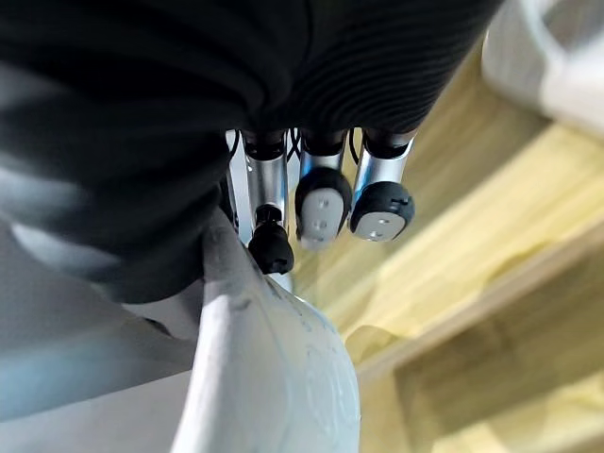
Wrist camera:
Find the distance between the spot at pixel <29, 350> and the spot at pixel <363, 208>. Report lengths in mm. Digits only.
164
Which of the two, the spot at pixel <239, 92> or the spot at pixel <333, 394>, is further from the camera?
spot at pixel <333, 394>
How do the spot at pixel <29, 350> and the spot at pixel <501, 437> compare, which is closer to the camera?
spot at pixel <29, 350>
In the actual world, the spot at pixel <239, 92> is how far from the spot at pixel <501, 437> in mm? Digits only.
340
I'd like the distance from the camera to the spot at pixel <250, 269>. Report lengths in mm. Digits only.
77
Compared with the spot at pixel <260, 432>, is the spot at pixel <363, 208> farther from the camera?
Yes.
